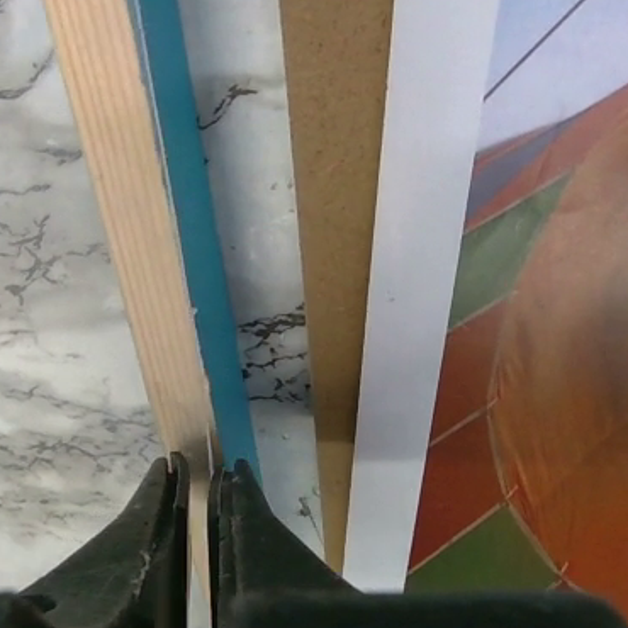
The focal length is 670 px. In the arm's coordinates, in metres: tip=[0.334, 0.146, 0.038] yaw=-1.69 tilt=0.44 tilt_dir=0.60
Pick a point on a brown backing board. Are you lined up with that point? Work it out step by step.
Brown backing board: pixel (335, 16)
Going straight down, the gripper lands at: (234, 438)
Gap right in the image ~ 0.019 m
Gap up in the image ~ 0.090 m
Image right, in the arm's axes = (cos(yaw), sin(yaw)) = (cos(-1.69), sin(-1.69)) = (-0.119, -0.993)
Image up, in the arm's axes = (-sin(yaw), cos(yaw)) = (0.993, -0.119)
Move = gap right * image right + gap up * image up = 0.019 * (-0.119, -0.993) + 0.090 * (0.993, -0.119) = (0.087, -0.030) m
Goal = tip + move = (0.334, 0.146) + (0.087, -0.030) = (0.421, 0.116) m
Distance to move = sqrt(0.087**2 + (-0.030)**2) = 0.092 m
Lined up (within 0.02 m)? 0.092 >= 0.02, so no
